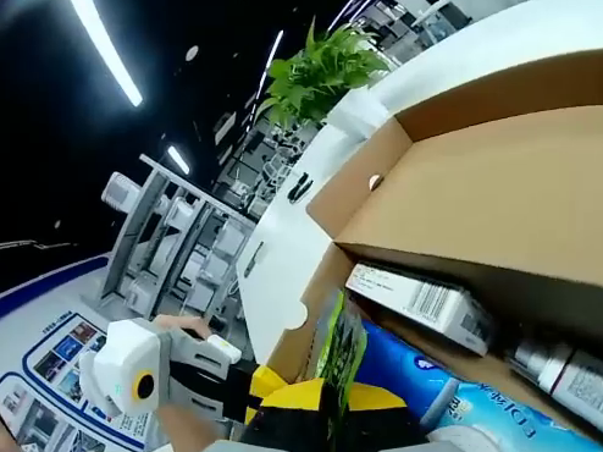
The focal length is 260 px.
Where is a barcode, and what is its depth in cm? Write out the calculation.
Pixel: (419, 297)
Edge pixels: (422, 315), (434, 285)
Span in pixels = √((434 − 422)² + (315 − 285)²) = 32 px
Physical span ≈ 1.8 cm
Distance = focal length × physical span ÷ span in pixels = 260 × 1.8 ÷ 32 = 14.6 cm
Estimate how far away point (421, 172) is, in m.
0.193
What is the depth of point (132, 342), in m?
0.146
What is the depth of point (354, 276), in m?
0.221
